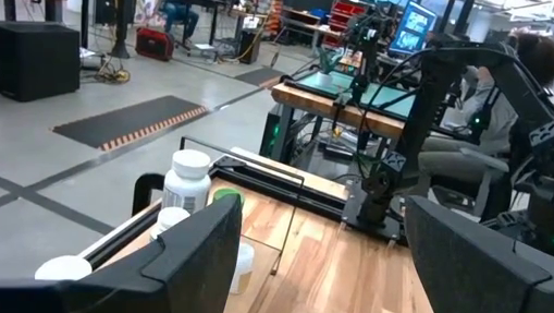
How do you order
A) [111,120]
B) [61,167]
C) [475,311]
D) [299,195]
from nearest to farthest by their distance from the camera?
[475,311]
[299,195]
[61,167]
[111,120]

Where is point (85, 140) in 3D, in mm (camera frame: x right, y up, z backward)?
(-1373, 119, -2603)

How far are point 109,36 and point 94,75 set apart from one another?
954mm

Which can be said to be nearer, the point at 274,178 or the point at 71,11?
the point at 274,178

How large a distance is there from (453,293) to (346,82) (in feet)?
6.884

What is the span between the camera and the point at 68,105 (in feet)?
10.116

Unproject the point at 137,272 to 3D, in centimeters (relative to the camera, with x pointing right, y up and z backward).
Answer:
(-2.4, -2.0, -6.2)

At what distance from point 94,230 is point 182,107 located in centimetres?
201.7

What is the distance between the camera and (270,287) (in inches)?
21.82

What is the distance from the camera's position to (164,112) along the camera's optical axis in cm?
339.2

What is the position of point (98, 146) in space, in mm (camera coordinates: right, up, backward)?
(-1259, 71, -2559)

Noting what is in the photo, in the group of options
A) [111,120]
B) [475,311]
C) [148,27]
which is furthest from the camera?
[148,27]

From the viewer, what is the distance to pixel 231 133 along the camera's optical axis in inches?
128.67

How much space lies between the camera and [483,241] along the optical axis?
7.2cm

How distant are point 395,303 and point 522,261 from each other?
0.574 meters

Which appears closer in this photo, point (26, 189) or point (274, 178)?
point (274, 178)

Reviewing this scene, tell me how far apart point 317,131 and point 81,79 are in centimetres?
255.5

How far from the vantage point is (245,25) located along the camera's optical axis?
5.443 meters

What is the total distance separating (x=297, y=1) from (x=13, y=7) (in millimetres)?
3362

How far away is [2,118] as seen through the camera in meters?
2.637

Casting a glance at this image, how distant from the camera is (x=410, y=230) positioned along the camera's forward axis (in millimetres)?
100

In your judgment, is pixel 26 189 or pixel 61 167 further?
pixel 61 167

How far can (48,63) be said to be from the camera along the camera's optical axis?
9.918 ft
